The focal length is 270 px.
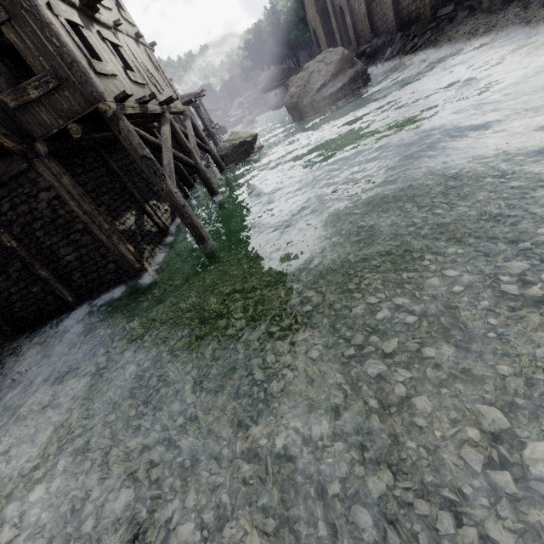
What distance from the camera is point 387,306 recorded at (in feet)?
13.8

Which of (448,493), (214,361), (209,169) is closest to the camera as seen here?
(448,493)

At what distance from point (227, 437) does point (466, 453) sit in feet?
8.84

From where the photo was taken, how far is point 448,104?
1009cm

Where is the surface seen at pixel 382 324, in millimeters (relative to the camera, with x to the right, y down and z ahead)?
(1633, 776, 4035)

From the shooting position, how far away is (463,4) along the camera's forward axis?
55.3ft

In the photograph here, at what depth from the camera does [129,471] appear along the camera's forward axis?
3.77 meters

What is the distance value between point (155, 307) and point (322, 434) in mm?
5864

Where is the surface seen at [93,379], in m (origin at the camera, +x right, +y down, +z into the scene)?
(-3.87, 2.33, 5.88)

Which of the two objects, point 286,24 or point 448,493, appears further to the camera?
point 286,24

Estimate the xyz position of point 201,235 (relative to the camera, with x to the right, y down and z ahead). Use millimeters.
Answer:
(-2163, -1141, 8391)

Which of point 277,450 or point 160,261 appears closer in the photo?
point 277,450

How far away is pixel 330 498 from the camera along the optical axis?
105 inches

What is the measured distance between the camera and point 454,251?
14.9 feet

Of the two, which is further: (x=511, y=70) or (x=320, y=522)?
(x=511, y=70)

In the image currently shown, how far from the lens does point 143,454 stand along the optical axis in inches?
153

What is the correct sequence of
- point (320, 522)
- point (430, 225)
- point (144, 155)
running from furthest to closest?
point (144, 155), point (430, 225), point (320, 522)

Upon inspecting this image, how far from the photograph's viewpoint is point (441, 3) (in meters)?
17.5

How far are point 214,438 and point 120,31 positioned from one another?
13766 mm

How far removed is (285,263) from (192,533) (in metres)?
4.84

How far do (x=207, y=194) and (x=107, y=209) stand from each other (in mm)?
8461

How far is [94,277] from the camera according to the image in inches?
343

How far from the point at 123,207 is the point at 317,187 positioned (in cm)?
673
